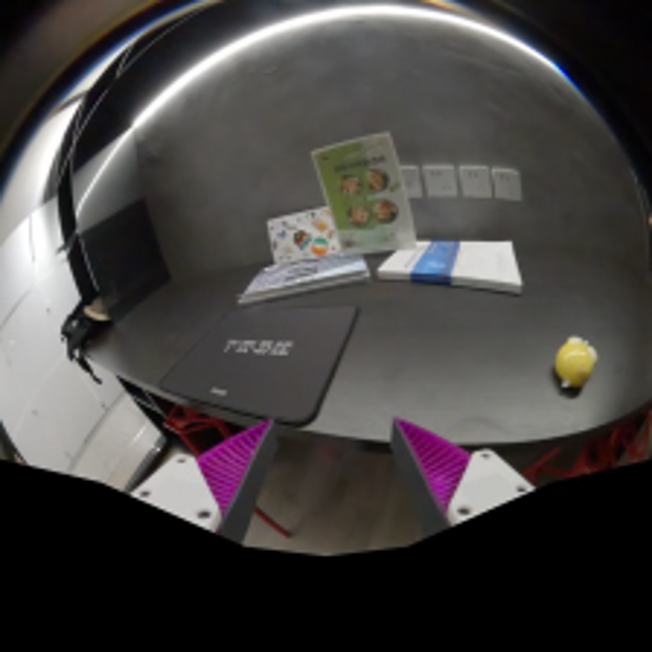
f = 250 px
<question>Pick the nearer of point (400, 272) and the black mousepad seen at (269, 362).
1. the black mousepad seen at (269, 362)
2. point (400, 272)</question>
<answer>1</answer>
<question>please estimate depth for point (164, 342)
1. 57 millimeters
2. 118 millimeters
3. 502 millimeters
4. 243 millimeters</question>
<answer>3</answer>
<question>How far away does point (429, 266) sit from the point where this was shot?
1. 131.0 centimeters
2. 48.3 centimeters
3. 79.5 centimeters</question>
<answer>2</answer>
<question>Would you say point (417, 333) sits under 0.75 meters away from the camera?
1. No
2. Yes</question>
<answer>2</answer>
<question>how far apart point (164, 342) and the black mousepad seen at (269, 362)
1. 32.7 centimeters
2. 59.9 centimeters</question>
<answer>1</answer>
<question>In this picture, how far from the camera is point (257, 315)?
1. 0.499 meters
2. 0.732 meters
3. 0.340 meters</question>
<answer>1</answer>
